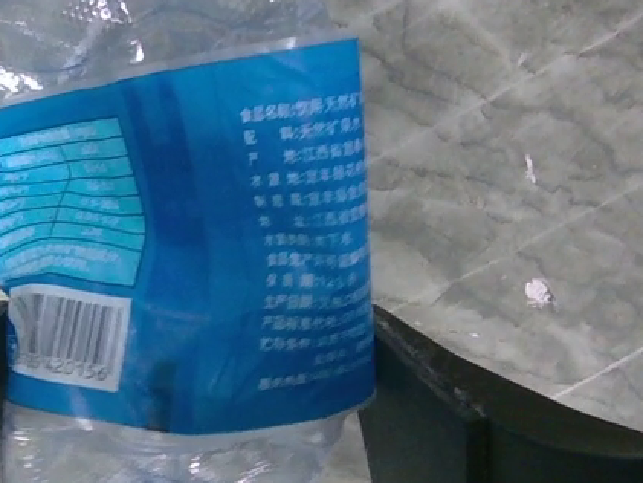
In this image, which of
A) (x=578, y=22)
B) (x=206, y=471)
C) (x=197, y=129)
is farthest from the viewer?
(x=578, y=22)

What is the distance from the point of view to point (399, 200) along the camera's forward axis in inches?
6.11

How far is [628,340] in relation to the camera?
17.3cm

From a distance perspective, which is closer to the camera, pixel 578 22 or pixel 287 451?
pixel 287 451

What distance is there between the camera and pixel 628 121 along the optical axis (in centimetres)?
15.8

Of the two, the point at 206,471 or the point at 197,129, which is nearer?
the point at 197,129

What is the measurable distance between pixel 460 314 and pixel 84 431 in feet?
0.300

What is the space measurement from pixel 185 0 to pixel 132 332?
0.063 metres

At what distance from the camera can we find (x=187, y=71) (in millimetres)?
103

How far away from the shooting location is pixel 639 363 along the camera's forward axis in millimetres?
176

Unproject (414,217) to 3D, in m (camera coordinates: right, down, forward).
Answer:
(0.020, -0.005, 0.157)

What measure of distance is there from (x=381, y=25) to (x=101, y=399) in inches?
3.73

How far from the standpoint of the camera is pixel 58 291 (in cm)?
11.1

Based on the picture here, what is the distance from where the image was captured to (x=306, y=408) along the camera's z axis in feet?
0.380

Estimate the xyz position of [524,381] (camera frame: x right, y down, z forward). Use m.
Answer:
(0.049, 0.034, 0.173)

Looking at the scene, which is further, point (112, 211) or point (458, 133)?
point (458, 133)

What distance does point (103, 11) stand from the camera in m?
0.123

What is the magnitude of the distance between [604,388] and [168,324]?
0.387 ft

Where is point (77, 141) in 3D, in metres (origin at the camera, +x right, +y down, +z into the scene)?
(-0.042, -0.017, 0.109)

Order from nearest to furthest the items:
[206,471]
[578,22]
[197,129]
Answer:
[197,129] → [206,471] → [578,22]

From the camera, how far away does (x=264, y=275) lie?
4.26 inches

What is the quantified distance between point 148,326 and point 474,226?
83 mm

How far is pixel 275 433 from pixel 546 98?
0.305ft
